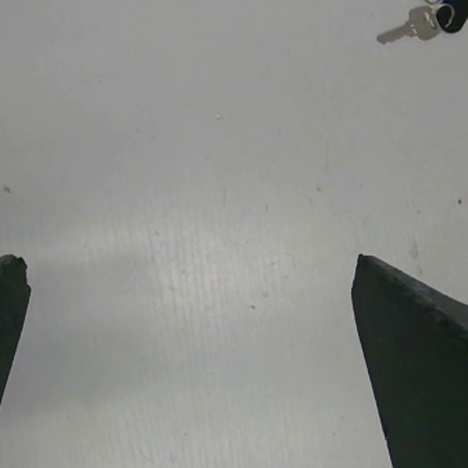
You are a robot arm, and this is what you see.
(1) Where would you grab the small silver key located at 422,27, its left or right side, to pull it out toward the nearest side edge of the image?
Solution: right
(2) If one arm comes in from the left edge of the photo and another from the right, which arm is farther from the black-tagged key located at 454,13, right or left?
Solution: left
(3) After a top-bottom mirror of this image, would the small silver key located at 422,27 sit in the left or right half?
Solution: right
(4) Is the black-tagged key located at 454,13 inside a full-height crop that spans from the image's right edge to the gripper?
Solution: yes
